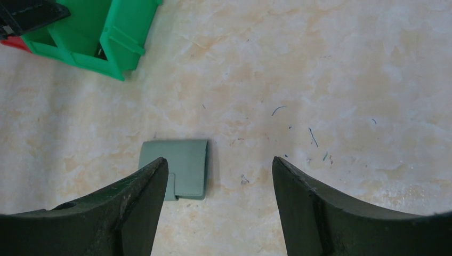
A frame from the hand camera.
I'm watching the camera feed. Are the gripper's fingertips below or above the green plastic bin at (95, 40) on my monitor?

Below

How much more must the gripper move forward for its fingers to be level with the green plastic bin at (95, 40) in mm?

310 mm

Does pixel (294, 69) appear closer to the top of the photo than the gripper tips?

Yes

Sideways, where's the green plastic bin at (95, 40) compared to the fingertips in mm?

Left by 232 mm

